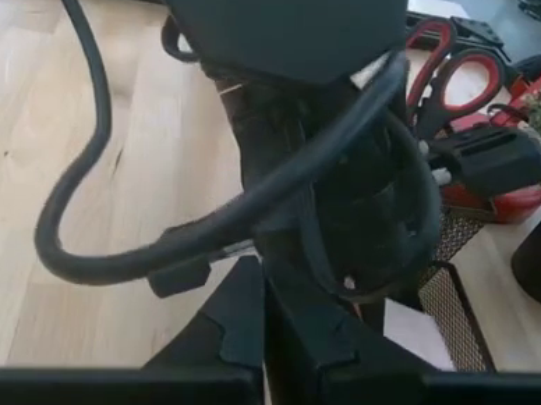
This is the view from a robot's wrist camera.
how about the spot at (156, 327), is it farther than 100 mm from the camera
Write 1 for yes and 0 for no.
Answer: 1
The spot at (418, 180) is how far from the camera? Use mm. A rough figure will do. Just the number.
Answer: 150
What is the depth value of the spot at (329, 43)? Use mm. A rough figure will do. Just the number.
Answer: 123
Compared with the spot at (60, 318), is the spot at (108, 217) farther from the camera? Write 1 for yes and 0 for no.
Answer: 1
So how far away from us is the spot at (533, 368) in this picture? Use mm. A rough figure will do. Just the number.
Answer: 349
